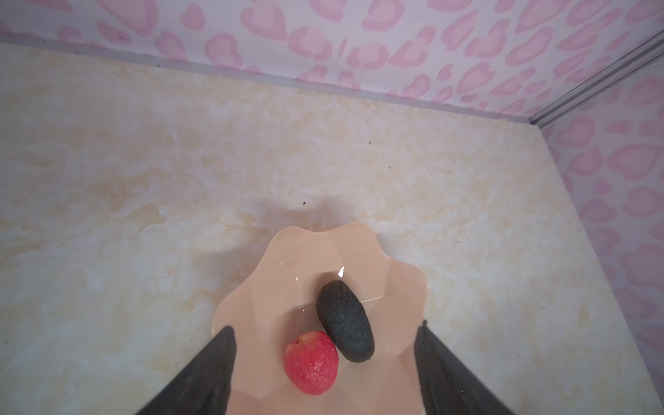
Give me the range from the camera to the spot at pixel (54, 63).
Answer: Looks like 30.6 cm.
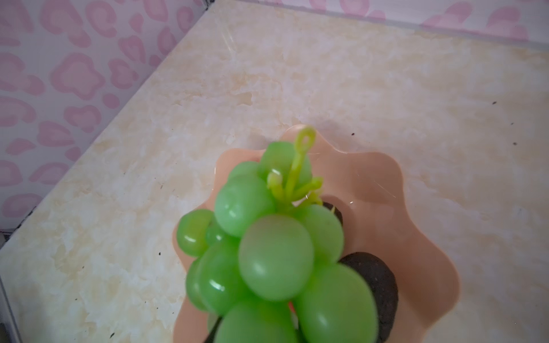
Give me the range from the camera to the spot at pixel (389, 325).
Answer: Looks like 14.2 cm.
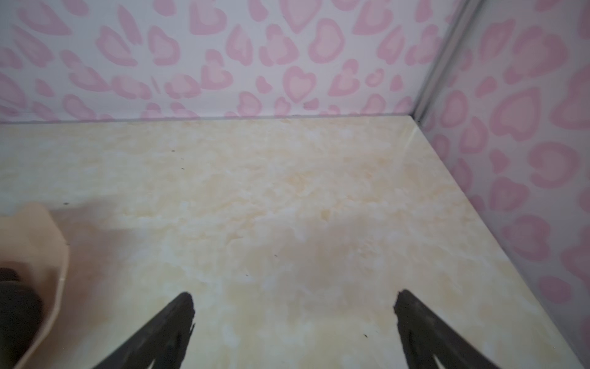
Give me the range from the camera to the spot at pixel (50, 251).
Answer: Looks like 22.7 cm.
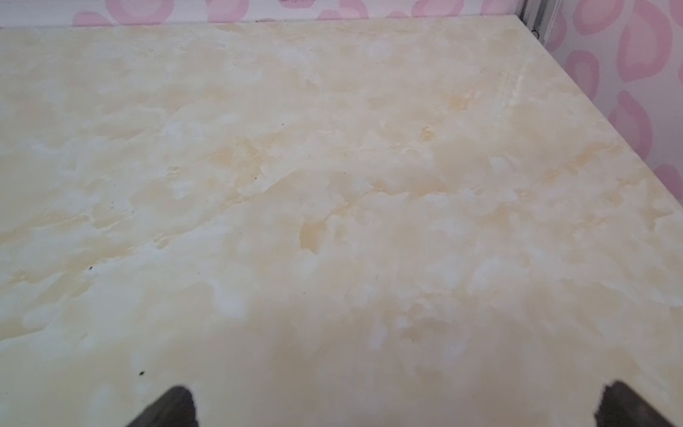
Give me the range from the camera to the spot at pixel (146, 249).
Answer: Looks like 23.4 cm.
